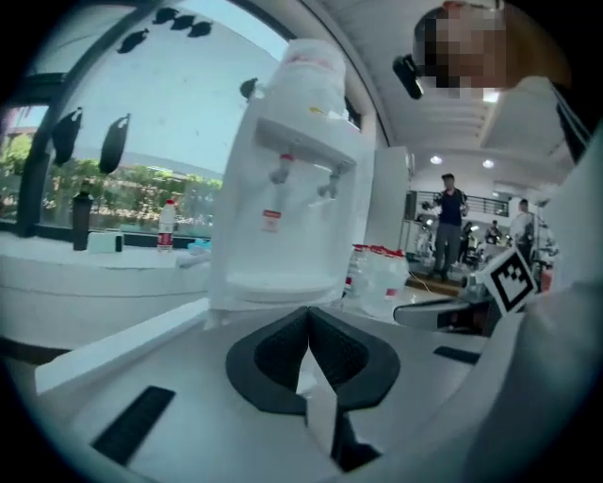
If I'm looking through this camera, how far away is the dispenser near 282,188? Answer in mm. Tell me briefly. It's 274 mm away.
how far apart the dispenser near 282,188 and the spot at 251,306
Answer in mm. Tell me briefly. Somewhere around 234 mm.
how far between the spot at 173,275 and the spot at 291,205
Answer in mm. Tell me briefly. Just about 435 mm.
I'd like the distance from the camera to the spot at 423,185. Answer in mm. Tell me briefly. It's 5721 mm away.
How far does the spot at 302,236 lie from the point of view of this shot? Answer in mm. Tell me briefly. Its depth is about 307 mm.
Tell me which of the spot at 321,160 and the spot at 173,275 sits nearer to the lens. Tell me briefly. Should be the spot at 321,160.
does the spot at 291,205 sit further than 200 mm away from the lens
(Y/N) Y.
